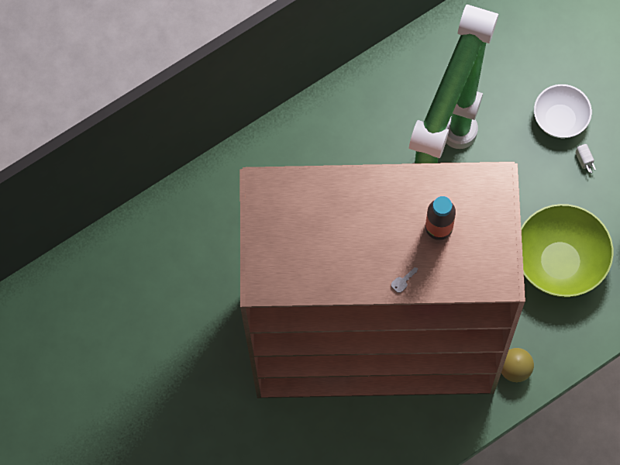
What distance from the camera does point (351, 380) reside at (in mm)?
3494

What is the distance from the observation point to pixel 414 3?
3677 mm

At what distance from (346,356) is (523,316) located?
405 mm

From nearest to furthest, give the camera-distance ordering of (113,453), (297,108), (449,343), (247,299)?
(247,299)
(449,343)
(113,453)
(297,108)

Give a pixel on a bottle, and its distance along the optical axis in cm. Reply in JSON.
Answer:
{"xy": [440, 218], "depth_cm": 286.0}

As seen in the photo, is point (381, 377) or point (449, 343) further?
point (381, 377)

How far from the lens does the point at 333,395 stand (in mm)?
3485

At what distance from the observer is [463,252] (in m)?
2.933

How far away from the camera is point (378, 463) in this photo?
3449 millimetres

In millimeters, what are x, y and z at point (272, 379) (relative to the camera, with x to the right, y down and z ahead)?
(-73, 287, 3498)

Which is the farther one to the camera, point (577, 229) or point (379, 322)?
point (577, 229)

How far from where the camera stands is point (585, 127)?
362.1cm

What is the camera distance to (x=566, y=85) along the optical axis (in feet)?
11.982

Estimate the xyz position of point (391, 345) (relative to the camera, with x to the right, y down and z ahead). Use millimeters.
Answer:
(146, 202, 3200)

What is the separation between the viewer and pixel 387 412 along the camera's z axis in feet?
11.421

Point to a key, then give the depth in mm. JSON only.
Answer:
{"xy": [402, 281], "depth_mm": 2915}

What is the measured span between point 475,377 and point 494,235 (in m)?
0.617

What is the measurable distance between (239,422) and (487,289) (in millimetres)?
761

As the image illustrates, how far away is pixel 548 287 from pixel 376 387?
39.5cm
